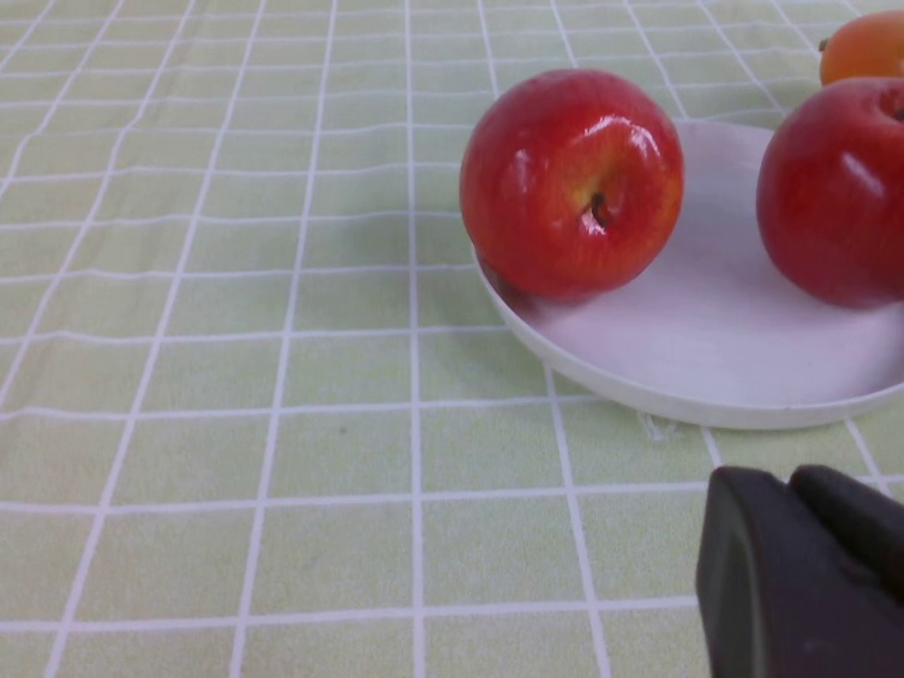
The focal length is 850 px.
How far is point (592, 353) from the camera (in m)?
0.31
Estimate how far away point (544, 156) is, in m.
0.28
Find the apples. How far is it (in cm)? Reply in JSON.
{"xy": [572, 182], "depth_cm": 28.2}
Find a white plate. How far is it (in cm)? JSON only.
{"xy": [706, 341], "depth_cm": 31.4}
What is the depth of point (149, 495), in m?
0.27
